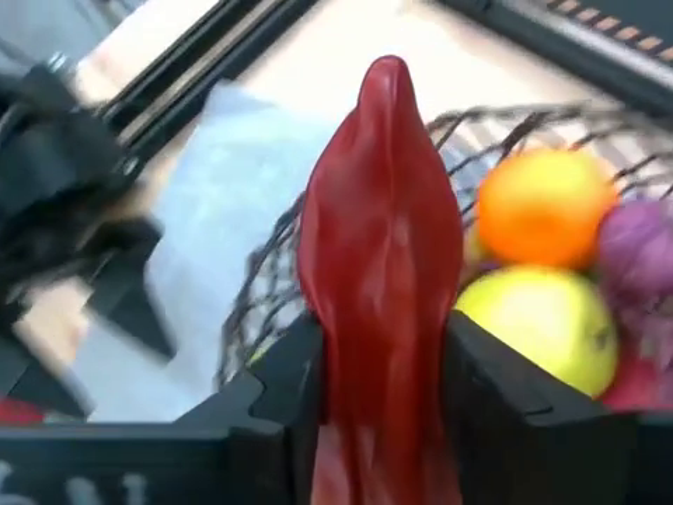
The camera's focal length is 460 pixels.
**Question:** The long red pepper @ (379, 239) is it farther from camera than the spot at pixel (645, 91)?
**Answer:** No.

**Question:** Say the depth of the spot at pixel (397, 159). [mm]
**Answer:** 94 mm.

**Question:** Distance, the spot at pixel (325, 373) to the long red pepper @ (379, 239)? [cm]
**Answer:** 3.1 cm.

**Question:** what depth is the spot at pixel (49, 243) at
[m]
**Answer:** 0.247 m.

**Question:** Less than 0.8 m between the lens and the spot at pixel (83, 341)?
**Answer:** Yes.

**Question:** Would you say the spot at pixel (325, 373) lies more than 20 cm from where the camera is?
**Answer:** No.

